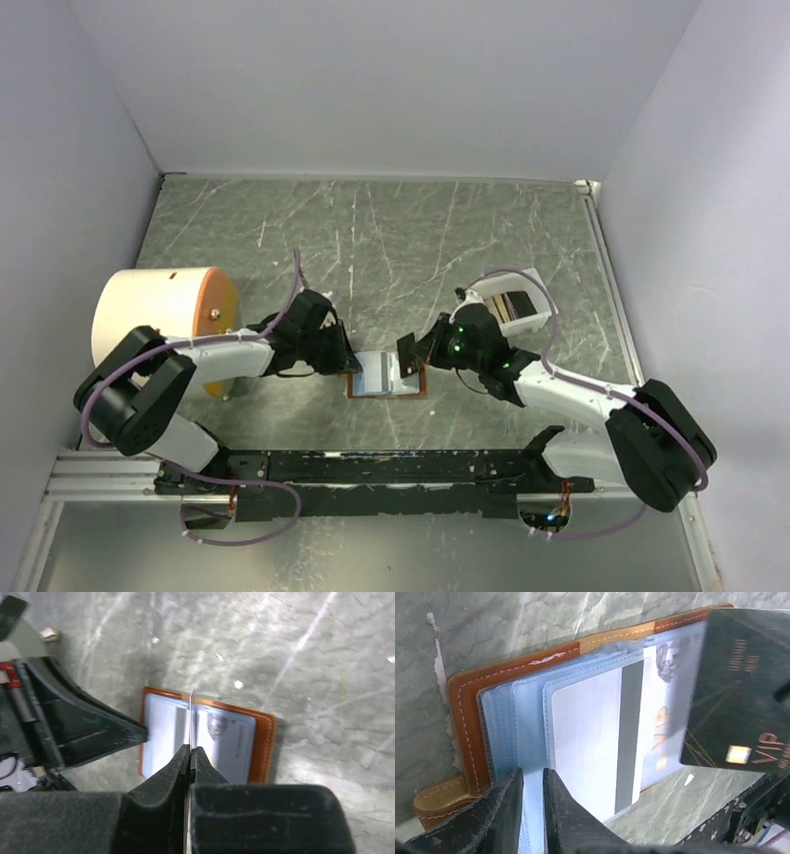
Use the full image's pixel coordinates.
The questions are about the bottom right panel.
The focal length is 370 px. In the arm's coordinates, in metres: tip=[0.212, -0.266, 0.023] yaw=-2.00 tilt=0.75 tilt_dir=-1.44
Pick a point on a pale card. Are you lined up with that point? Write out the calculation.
Pale card: at (590, 745)
Where the gripper would land if it went straight down: (538, 769)
Offset right in the picture ≈ 0.025 m
Offset up in the picture ≈ 0.005 m
Picture right, in the arm's axes = (cos(yaw), sin(yaw)) = (cos(-2.00), sin(-2.00)) = (-0.416, -0.909)
Picture up, in the arm's axes = (-sin(yaw), cos(yaw)) = (0.909, -0.416)
Move = offset right × picture right + offset up × picture up = 0.025 × (-0.416, -0.909) + 0.005 × (0.909, -0.416) = (-0.006, -0.025) m
Target = tip + move = (0.212, -0.266) + (-0.006, -0.025) = (0.206, -0.291) m
Length of the move = √((-0.006)² + (-0.025)²) = 0.026 m
Lined up (within 0.02 m)? 0.026 ≥ 0.02, so no
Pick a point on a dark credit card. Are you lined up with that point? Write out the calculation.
Dark credit card: at (757, 689)
Where the gripper would land if it went straight down: (538, 769)
Offset right in the picture ≈ 0.090 m
Offset up in the picture ≈ 0.028 m
Picture right, in the arm's axes = (cos(yaw), sin(yaw)) = (cos(-2.00), sin(-2.00)) = (-0.416, -0.909)
Picture up, in the arm's axes = (-sin(yaw), cos(yaw)) = (0.909, -0.416)
Move = offset right × picture right + offset up × picture up = 0.090 × (-0.416, -0.909) + 0.028 × (0.909, -0.416) = (-0.012, -0.093) m
Target = tip + move = (0.212, -0.266) + (-0.012, -0.093) = (0.200, -0.359) m
Length of the move = √((-0.012)² + (-0.093)²) = 0.094 m
Lined up (within 0.02 m)? 0.094 ≥ 0.02, so no
